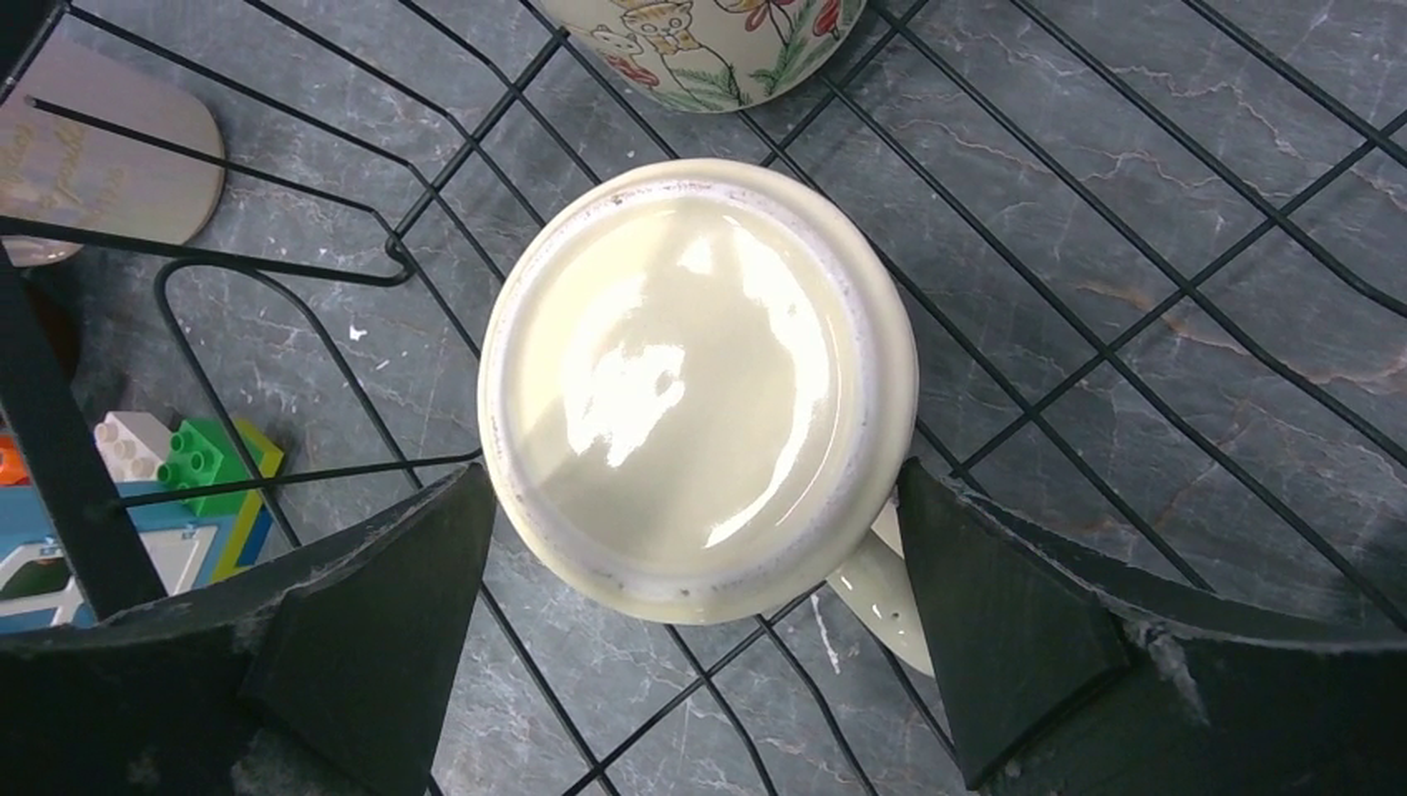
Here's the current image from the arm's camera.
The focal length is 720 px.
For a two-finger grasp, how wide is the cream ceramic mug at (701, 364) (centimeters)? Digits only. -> 9.3
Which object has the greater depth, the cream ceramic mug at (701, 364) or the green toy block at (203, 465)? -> green toy block
